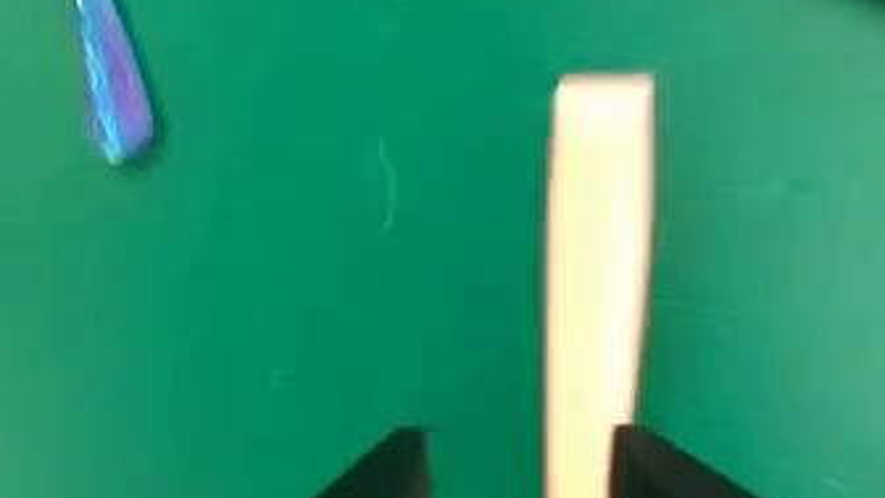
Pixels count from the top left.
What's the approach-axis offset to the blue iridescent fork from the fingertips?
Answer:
Approximately 11.2 cm.
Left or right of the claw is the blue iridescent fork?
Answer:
Left.
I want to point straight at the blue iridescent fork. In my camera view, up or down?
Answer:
Up.
